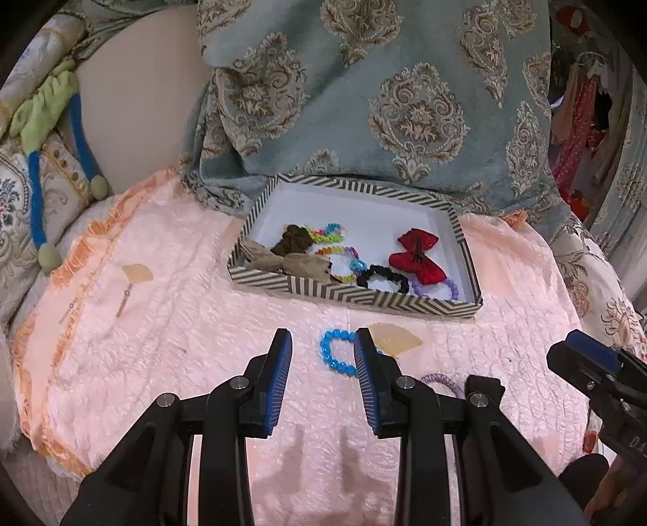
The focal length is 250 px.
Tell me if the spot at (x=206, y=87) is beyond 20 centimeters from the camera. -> yes
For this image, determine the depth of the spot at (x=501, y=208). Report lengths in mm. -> 457 millimeters
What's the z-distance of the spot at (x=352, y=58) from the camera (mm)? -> 350 millimeters
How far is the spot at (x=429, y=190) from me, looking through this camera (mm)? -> 463 millimeters
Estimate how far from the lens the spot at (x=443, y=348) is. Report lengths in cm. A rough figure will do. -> 27 centimeters
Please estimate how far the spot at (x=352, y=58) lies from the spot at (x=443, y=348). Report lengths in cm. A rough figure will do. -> 52 centimeters
